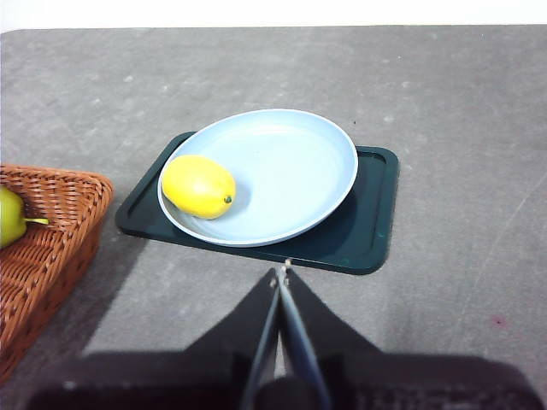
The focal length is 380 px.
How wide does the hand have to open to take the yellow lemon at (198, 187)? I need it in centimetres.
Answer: 7.0 cm
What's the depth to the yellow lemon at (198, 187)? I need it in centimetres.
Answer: 33.9 cm
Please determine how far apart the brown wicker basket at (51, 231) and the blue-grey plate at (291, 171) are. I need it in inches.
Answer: 9.7 in
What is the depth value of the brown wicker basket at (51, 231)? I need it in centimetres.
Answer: 38.5 cm
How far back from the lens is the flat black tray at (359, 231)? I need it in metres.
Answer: 0.346 m
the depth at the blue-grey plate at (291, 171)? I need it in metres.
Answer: 0.404 m
